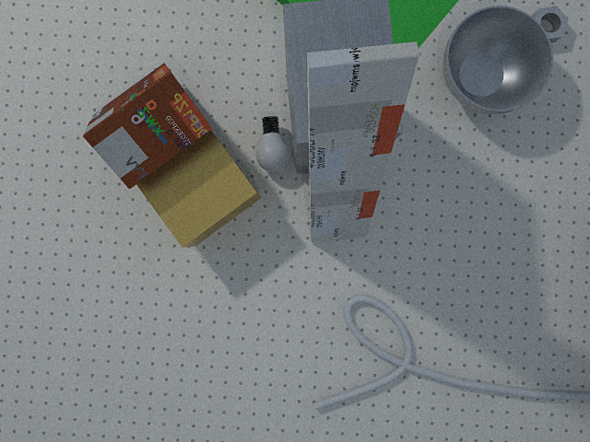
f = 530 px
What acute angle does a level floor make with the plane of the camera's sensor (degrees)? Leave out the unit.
2
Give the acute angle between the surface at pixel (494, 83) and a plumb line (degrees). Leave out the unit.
90
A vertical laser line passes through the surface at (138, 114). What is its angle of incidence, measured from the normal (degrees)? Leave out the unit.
27
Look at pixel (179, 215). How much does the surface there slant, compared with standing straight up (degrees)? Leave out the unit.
90
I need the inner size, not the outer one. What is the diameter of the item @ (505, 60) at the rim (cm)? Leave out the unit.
7.8
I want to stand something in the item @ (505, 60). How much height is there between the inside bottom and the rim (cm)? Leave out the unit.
3.9
